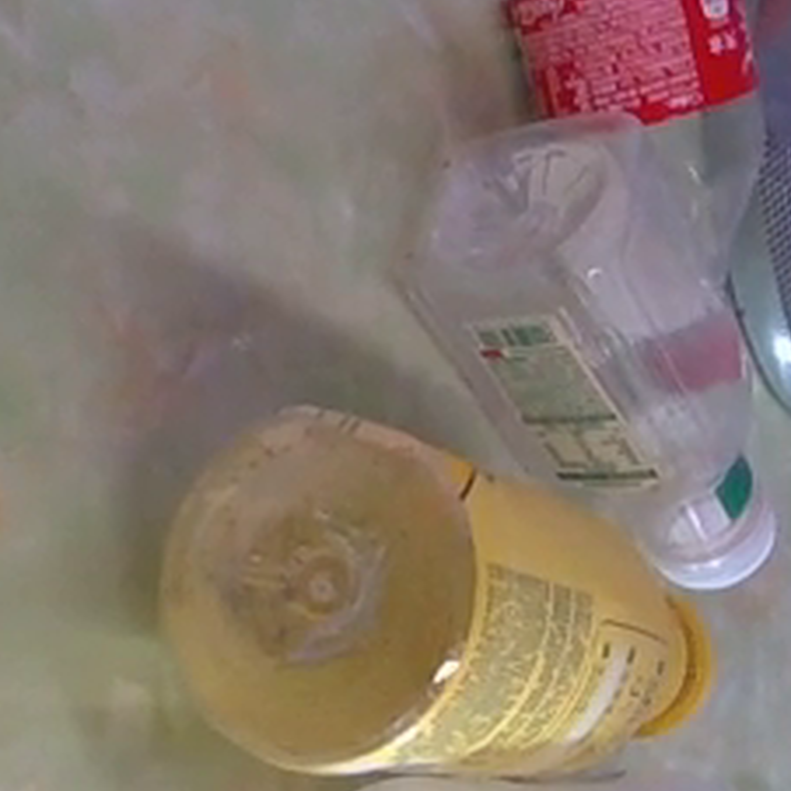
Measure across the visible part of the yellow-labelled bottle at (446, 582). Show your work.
Physical size ~ 5.5 cm
Edge pixels: (369, 771), (490, 476)
Size in the image = sqrt((490 - 369)**2 + (771 - 476)**2) = 319 px
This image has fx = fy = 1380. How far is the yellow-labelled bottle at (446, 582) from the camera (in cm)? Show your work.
Depth = focal length * physical size / size in the image = 1380 * 5.5 / 319 = 23.8 cm
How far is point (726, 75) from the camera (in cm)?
38.4
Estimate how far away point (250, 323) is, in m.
0.31
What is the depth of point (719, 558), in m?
0.42
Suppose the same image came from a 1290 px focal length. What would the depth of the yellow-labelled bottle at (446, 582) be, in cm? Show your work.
Depth = focal length * physical size / size in the image = 1290 * 5.5 / 319 = 22.2 cm
